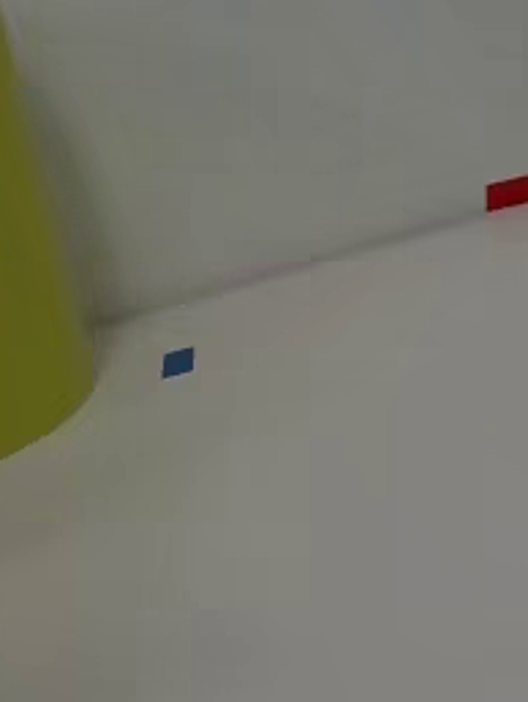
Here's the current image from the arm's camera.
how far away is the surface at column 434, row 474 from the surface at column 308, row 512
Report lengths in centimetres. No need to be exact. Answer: Approx. 5 centimetres.
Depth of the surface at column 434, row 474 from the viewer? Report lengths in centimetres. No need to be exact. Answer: Approx. 44 centimetres.
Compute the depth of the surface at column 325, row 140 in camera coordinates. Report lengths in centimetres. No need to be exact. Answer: Approx. 71 centimetres.
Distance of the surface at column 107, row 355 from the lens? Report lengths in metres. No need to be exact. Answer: Approx. 0.69 metres.
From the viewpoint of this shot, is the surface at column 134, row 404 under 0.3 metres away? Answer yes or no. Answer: No.
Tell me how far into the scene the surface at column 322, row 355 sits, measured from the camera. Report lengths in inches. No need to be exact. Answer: Approx. 23 inches.
